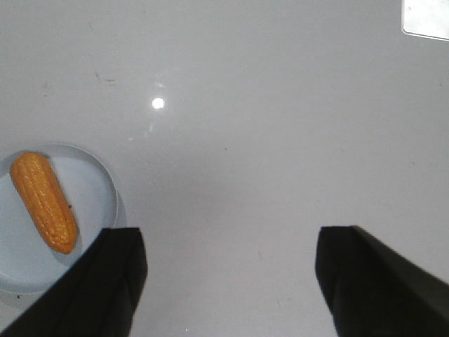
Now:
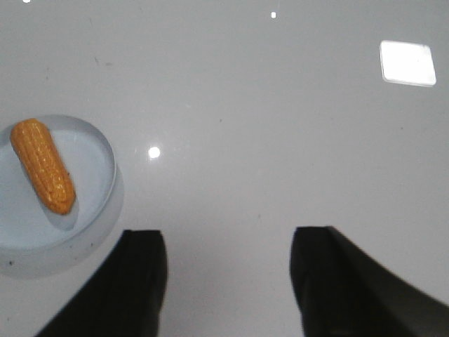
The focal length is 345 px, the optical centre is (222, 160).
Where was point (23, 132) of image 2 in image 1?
[23, 171]
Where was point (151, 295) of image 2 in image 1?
on the gripper
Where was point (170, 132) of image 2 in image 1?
[171, 162]
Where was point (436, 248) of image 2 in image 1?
hidden
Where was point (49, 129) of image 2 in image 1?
[49, 157]
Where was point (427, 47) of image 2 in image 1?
out of view
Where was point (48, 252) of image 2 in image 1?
hidden
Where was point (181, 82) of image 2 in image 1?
[184, 103]
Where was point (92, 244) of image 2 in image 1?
hidden
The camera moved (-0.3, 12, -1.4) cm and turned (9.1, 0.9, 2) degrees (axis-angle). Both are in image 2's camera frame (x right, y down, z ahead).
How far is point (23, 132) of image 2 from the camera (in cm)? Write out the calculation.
Match in image 1: (23, 171)
Lens distortion: small
Corrected for the turn = (23, 171) rotated by (-9.1, -0.9, -2) degrees = (13, 234)
Parallax in y = 234 - 132 = 102 px
Pixels from centre = 234 - 160 = 74 px
Depth = (focal length · move down - pixels from centre · move ahead) / parallax = (345 · 12 - 74 · (-1.4)) / 102 = (4140 - (-103.6)) / 102 = 4243.6 / 102 = 41.6 cm
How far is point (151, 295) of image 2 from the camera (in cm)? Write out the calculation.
Match in image 1: it moves with the camera, so can't triangulate
Estimated depth ≈ 9.0 cm
